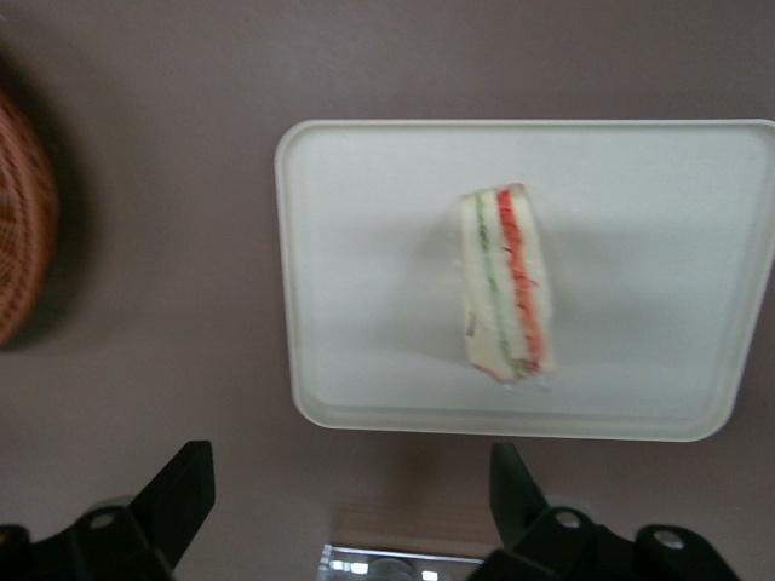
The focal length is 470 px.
Aligning the TCP with the sandwich requires a shift to the right.
In end-effector coordinates, the vertical delta from the gripper's pointing axis to the sandwich is 31mm up.
The up/down move of the end effector in its own frame that lines it up with the tray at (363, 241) is 60mm up.
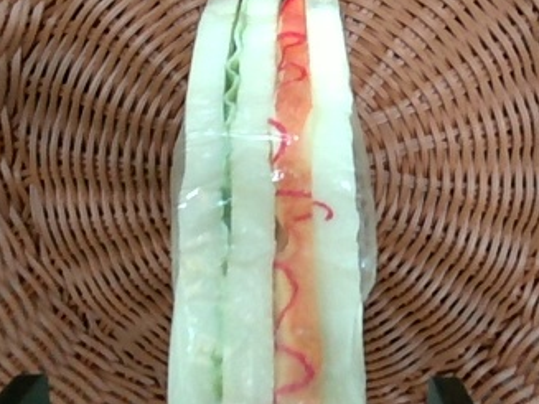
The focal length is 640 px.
In end-effector coordinates, the vertical delta from the gripper's pointing axis to the sandwich is 39mm up.
